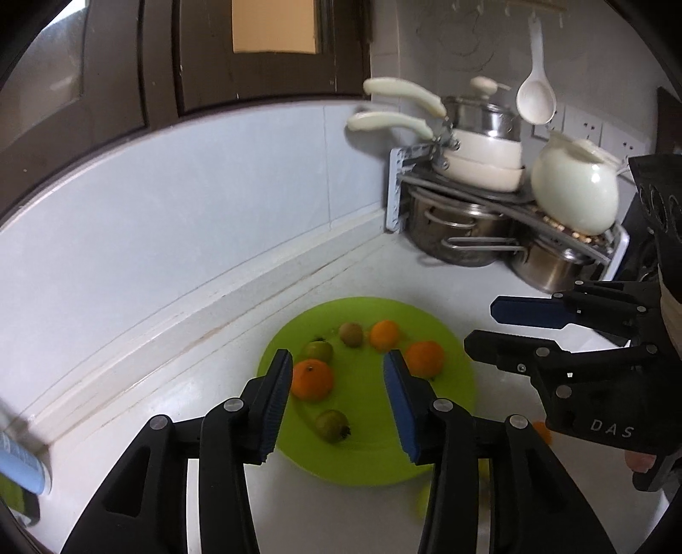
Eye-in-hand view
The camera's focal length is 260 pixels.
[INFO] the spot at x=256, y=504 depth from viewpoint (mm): 159
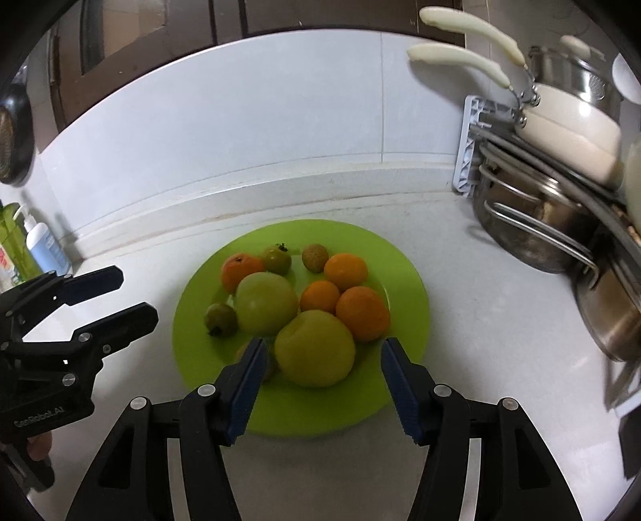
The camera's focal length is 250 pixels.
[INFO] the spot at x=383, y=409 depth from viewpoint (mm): 149
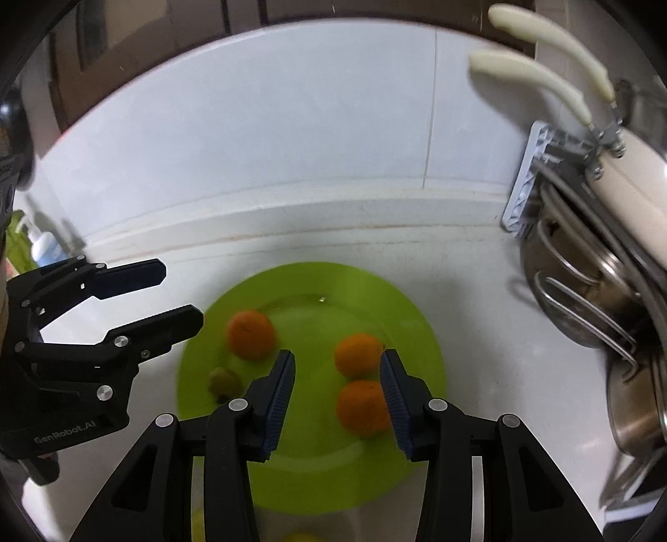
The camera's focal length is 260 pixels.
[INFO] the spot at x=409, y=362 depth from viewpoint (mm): 190
